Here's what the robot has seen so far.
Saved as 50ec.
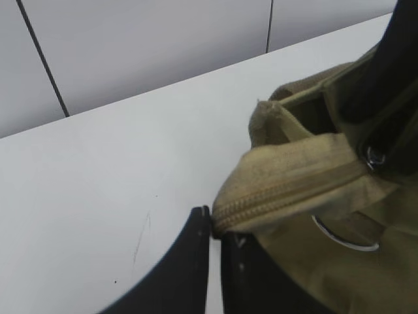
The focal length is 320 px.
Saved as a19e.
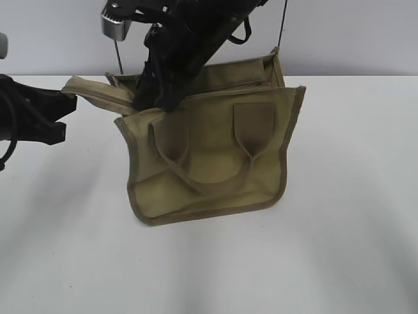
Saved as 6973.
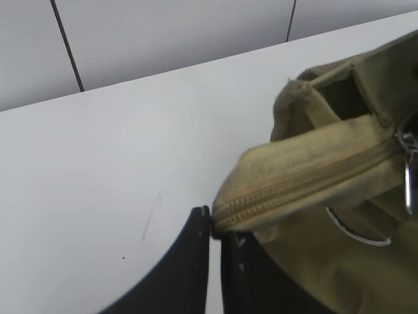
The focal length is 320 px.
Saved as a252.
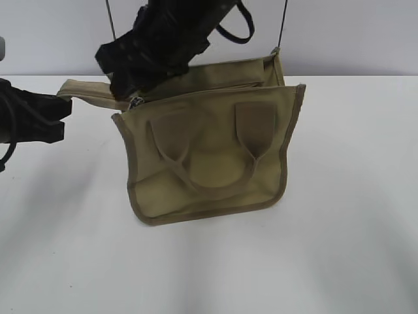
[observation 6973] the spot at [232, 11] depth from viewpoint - 50.4 cm
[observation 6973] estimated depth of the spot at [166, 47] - 49.4 cm
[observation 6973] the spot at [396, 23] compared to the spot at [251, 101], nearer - The spot at [251, 101]
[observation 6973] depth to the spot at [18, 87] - 43.1 cm
